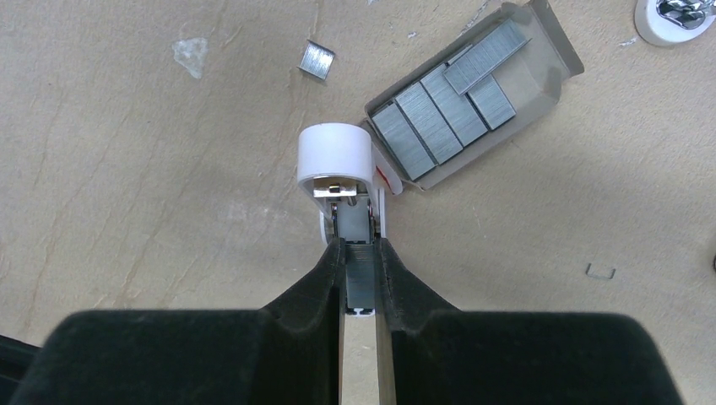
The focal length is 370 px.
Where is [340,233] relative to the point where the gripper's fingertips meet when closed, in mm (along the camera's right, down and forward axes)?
(-8, -5, 3)

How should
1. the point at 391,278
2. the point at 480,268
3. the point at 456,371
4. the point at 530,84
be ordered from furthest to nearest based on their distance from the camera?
the point at 480,268, the point at 530,84, the point at 391,278, the point at 456,371

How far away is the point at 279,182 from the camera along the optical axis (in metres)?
0.175

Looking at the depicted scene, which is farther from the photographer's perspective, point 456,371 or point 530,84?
point 530,84

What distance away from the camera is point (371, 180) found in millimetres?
109

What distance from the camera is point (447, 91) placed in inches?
6.05

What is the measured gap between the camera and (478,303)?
184mm

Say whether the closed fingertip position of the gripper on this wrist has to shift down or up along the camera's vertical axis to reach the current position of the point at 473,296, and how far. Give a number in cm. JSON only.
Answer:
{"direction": "down", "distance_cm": 2.9}

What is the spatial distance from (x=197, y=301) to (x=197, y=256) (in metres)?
0.026

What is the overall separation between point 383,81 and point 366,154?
6.8 centimetres

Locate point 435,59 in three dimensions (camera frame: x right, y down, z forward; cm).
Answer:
(2.9, -6.1, 15.0)

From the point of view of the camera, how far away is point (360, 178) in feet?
0.343

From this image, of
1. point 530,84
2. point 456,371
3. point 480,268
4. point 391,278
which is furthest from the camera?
point 480,268

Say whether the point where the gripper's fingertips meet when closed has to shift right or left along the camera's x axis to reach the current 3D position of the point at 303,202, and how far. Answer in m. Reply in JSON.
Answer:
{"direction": "left", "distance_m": 0.028}

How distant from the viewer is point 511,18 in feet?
0.479

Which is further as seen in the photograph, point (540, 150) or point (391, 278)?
point (540, 150)

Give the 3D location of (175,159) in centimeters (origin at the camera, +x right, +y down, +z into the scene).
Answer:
(-9.1, -2.4, 17.5)

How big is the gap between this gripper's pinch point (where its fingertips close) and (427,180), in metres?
0.043

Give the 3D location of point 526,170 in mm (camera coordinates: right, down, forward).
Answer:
(73, -18, 166)

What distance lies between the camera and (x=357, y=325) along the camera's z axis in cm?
19.1

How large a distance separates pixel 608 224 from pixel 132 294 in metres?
0.243

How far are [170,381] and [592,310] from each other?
20.2cm

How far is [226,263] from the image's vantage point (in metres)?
0.187

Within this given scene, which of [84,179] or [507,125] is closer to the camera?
[507,125]

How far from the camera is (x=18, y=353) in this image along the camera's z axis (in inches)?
8.18

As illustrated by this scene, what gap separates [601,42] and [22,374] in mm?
343

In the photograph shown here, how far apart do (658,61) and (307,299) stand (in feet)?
0.569
